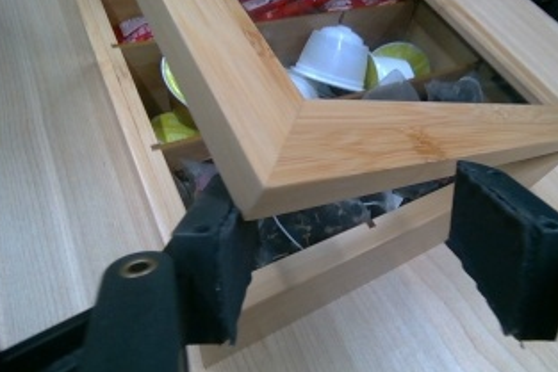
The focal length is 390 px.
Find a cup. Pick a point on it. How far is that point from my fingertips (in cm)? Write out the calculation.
Where the fingertips would meet: pixel (352, 184), depth ≈ 11.2 cm
Cup: pixel (332, 63), depth ≈ 23.5 cm
Forward = object depth - fingertip depth = 23.5 - 11.2 = 12.3 cm
Right of the fingertips ≈ -0.2 cm
Down from the fingertips ≈ -6.6 cm
Distance = √(forward² + right² + down²) = √(12.3² + (-0.2)² + (-6.6)²) = 14.0 cm
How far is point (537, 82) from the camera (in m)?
0.242
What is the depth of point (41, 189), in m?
0.219
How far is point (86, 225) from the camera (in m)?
0.212
